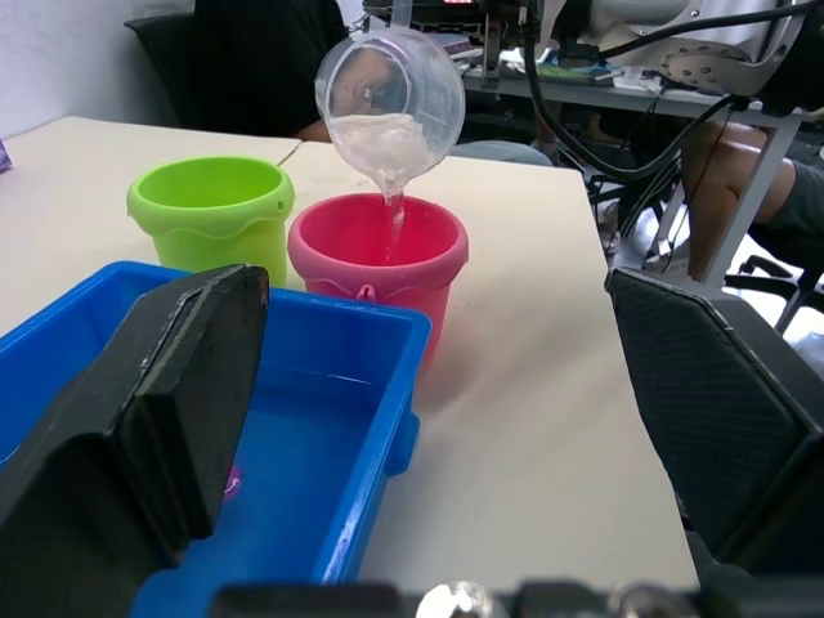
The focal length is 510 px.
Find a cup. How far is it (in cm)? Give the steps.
Location: (358, 238)
Edges: (309, 208), (449, 295)
Apparent size = sqrt((449 - 309)**2 + (295 - 208)**2) = 165 px
True size ~ 10.6 cm
Distance from the camera = focal length * true size / apparent size = 510 * 10.6 / 165 = 32.8 cm
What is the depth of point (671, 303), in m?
0.078
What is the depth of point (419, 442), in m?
0.287
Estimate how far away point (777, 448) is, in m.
0.058
